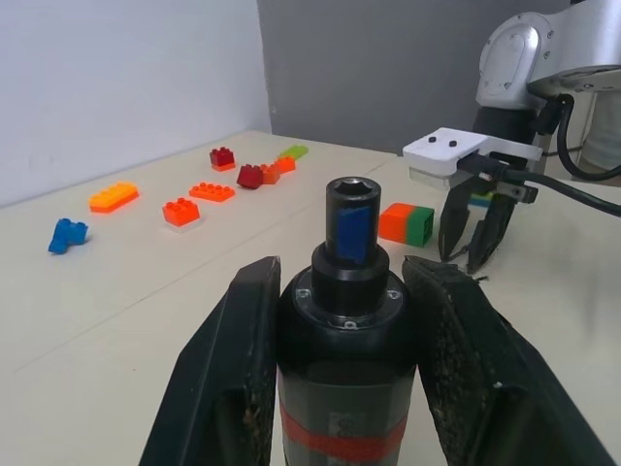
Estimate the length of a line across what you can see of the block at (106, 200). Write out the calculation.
True size ≈ 6.9 cm
Opposite edges: (90, 210), (134, 186)
Size in the image = sqrt((134 - 90)^2 + (210 - 186)^2) = 50 px
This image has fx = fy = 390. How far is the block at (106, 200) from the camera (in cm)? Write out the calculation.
Distance = focal length * true size / size in the image = 390 * 6.9 / 50 = 53.8 cm
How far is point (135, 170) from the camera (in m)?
0.674
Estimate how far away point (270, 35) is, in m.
0.842
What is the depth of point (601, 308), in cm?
29.0
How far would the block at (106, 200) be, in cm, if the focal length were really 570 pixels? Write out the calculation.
Distance = focal length * true size / size in the image = 570 * 6.9 / 50 = 78.7 cm
